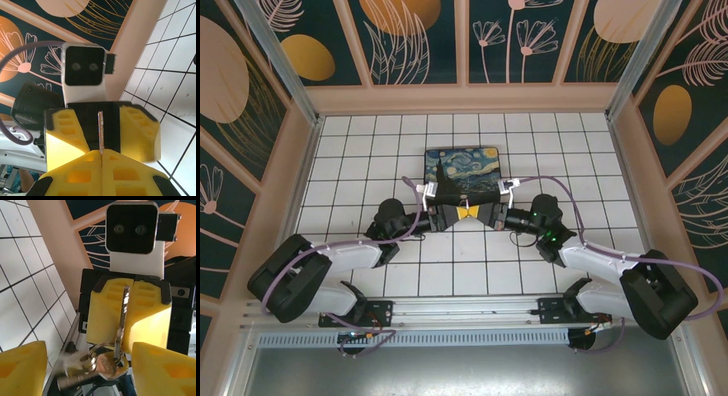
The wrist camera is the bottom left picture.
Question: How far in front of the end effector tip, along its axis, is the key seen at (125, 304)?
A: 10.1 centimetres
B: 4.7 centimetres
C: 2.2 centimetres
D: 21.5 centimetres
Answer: C: 2.2 centimetres

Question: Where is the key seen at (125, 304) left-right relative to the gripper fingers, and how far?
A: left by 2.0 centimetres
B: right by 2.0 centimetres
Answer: B: right by 2.0 centimetres

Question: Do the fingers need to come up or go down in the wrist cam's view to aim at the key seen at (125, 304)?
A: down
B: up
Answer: B: up

